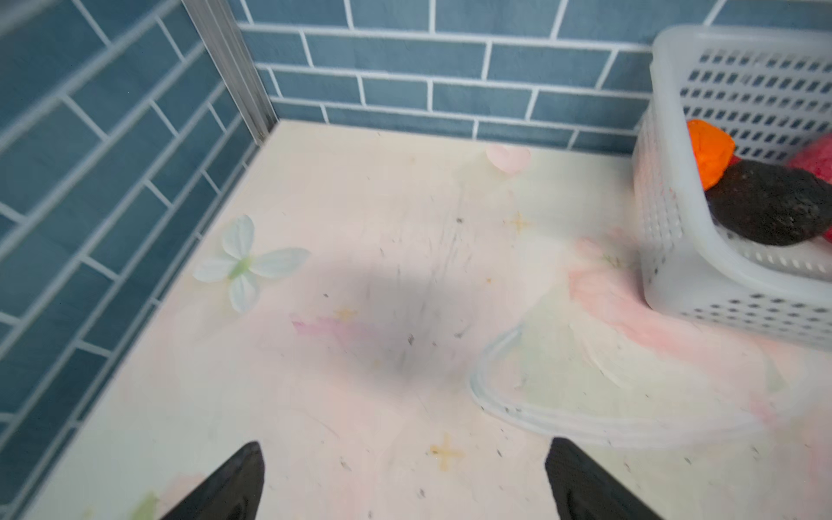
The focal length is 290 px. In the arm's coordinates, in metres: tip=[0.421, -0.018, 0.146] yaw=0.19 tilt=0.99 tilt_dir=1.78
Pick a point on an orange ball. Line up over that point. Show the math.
Orange ball: pixel (712, 143)
Where the gripper would land: (406, 460)
Offset right in the picture ≈ 0.274 m
Offset up in the picture ≈ 0.226 m
Picture right, in the arm's axes = (cos(yaw), sin(yaw)) = (cos(0.19), sin(0.19)) = (0.982, 0.189)
Picture up, in the arm's axes = (-sin(yaw), cos(yaw)) = (-0.189, 0.982)
Move = offset right × picture right + offset up × picture up = 0.274 × (0.982, 0.189) + 0.226 × (-0.189, 0.982) = (0.226, 0.274) m
Target = tip + move = (0.421, -0.018) + (0.226, 0.274) = (0.647, 0.256) m
Length of the move = √(0.226² + 0.274²) = 0.355 m
Already lined up (within 0.02 m)? 0.355 ≥ 0.02, so no
